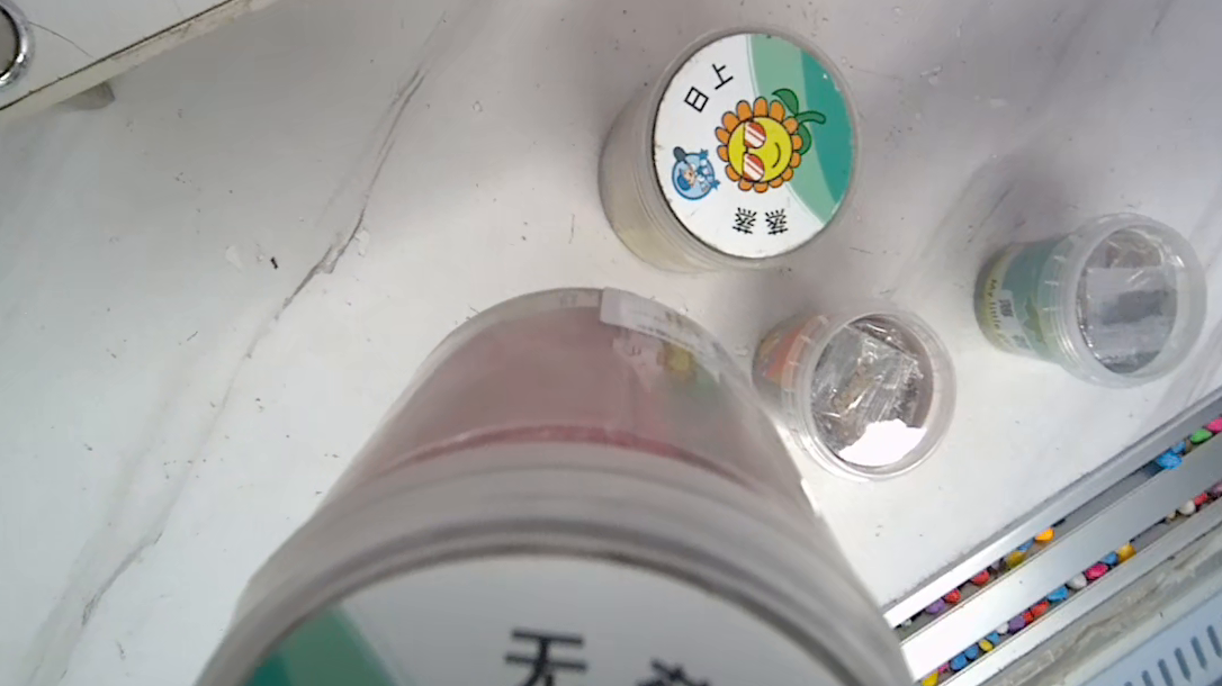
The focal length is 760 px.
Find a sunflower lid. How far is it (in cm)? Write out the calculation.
Position in the image: (754, 125)
Edge pixels: (654, 145), (855, 145)
Size in pixels = 855 - 654 = 201 px
Physical size ~ 7.6 cm
Distance = focal length * physical size / size in pixels = 760 * 7.6 / 201 = 28.7 cm
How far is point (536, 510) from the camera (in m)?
0.068
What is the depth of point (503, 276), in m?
0.348
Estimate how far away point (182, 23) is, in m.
0.267
